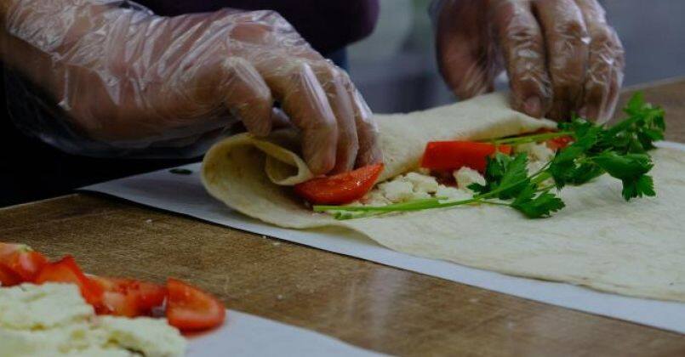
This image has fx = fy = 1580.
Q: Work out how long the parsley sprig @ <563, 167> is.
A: Around 20.8 cm long.
